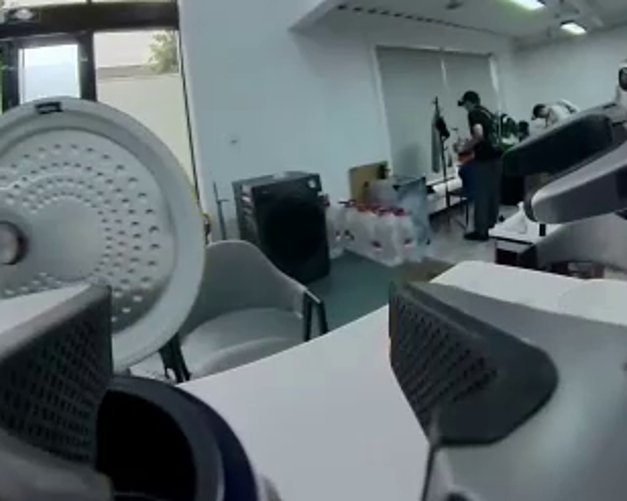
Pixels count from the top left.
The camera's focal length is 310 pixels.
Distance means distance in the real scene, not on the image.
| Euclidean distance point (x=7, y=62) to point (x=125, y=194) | 3.89 metres |
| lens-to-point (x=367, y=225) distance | 3.32 metres |
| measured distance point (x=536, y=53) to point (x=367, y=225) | 6.05 metres |
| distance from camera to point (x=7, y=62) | 1.92 metres |
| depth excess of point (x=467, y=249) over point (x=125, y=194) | 3.71 metres |
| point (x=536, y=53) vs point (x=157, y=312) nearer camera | point (x=157, y=312) |
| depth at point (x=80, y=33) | 2.21 metres |
